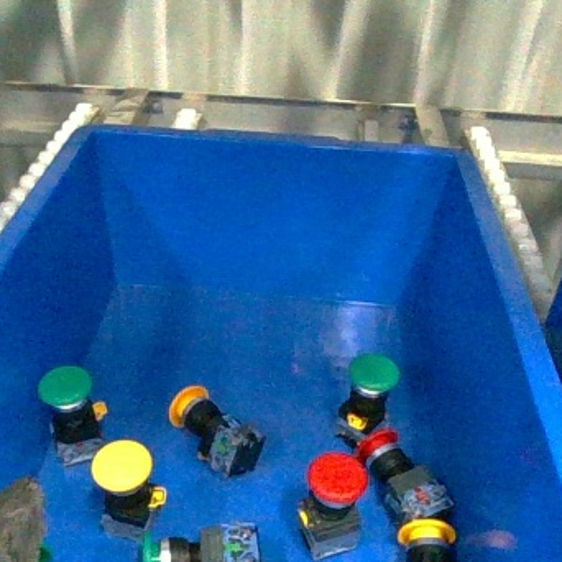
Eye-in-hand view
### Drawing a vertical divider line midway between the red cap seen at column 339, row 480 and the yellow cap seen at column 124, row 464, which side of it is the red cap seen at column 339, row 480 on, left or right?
right

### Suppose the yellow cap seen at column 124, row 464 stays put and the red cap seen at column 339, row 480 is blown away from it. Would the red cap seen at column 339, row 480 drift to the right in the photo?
yes

